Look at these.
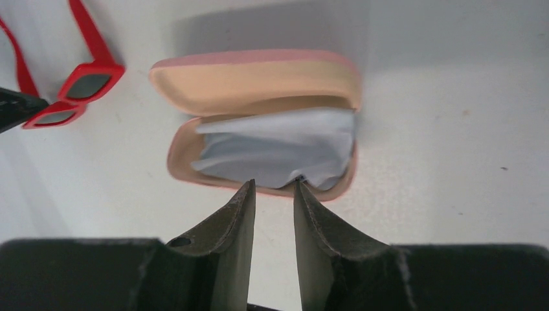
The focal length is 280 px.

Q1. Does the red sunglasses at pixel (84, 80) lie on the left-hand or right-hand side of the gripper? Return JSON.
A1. {"answer": "left"}

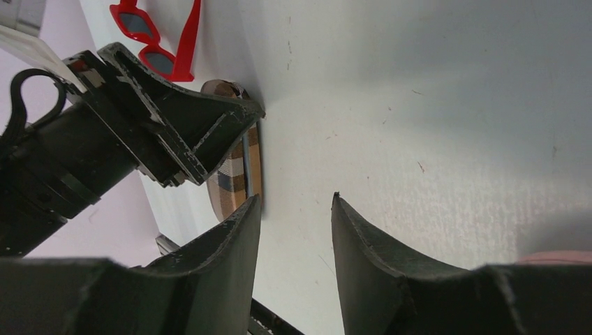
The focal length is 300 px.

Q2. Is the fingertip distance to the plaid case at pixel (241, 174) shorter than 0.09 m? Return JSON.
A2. {"answer": false}

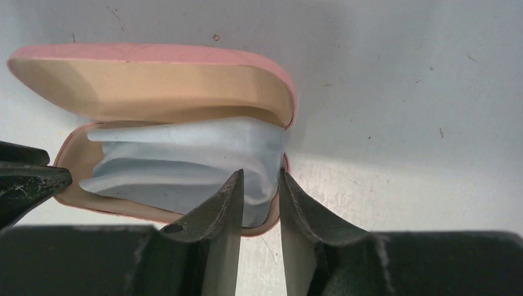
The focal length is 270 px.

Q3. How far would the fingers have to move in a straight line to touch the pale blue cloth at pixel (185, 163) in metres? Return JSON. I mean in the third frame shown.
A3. {"answer_m": 0.055}

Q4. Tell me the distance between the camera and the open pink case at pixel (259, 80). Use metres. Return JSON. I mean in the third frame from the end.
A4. {"answer_m": 0.203}

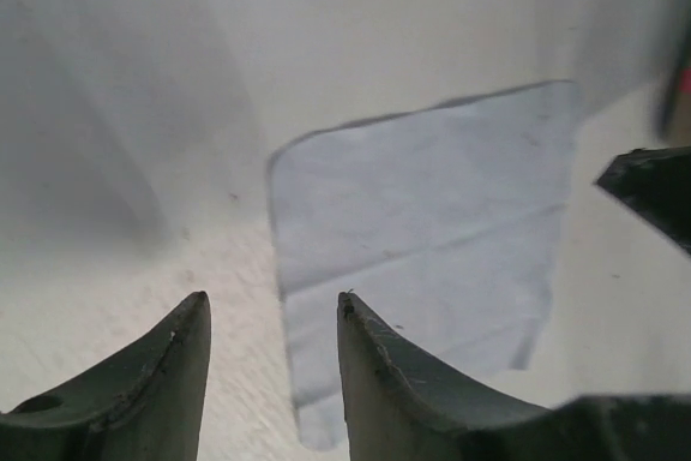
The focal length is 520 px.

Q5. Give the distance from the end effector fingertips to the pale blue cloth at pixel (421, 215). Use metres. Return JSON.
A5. {"answer_m": 0.076}

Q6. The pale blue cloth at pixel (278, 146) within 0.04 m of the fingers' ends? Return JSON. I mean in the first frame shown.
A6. {"answer": false}

